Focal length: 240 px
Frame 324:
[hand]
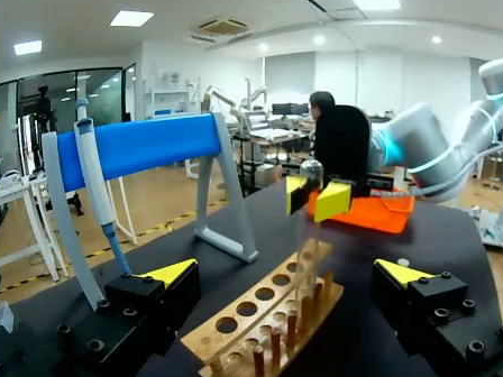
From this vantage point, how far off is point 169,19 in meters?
2.99 meters
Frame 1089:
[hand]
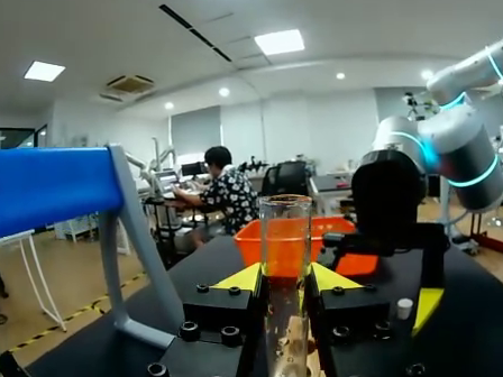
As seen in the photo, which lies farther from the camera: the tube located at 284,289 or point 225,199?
point 225,199
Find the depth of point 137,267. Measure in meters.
2.32 meters
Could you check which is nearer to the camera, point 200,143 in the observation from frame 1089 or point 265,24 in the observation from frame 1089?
point 265,24 in the observation from frame 1089
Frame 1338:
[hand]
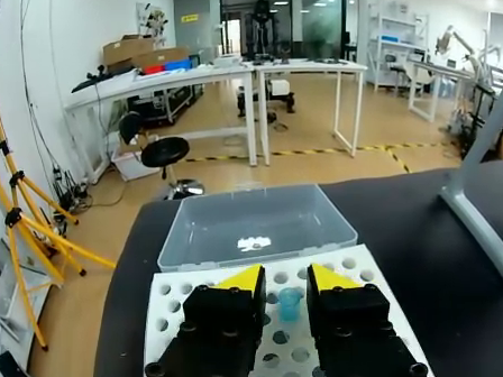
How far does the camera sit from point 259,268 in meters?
0.11 meters
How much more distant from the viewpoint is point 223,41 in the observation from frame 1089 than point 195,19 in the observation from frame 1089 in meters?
0.59 meters
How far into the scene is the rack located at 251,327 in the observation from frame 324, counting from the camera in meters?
0.21 meters
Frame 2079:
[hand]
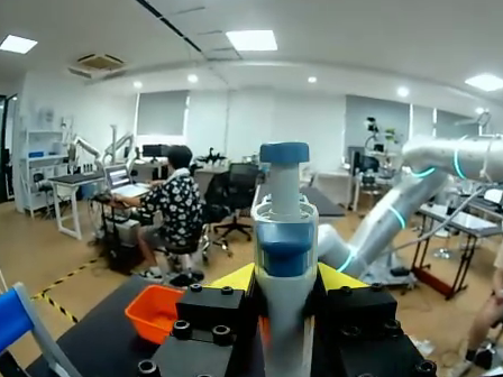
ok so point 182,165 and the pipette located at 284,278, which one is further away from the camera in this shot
point 182,165
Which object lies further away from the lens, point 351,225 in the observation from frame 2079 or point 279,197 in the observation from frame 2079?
point 351,225 in the observation from frame 2079
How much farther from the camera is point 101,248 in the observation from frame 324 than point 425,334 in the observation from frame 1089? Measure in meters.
1.56 meters
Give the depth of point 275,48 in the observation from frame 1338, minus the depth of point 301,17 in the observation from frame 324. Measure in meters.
-0.59 meters
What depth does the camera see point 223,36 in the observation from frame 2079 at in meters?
2.61 meters
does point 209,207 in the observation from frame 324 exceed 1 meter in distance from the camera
yes
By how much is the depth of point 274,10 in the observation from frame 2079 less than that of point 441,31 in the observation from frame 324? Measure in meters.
0.30 meters
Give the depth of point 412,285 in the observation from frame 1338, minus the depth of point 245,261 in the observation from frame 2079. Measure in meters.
-2.32 meters
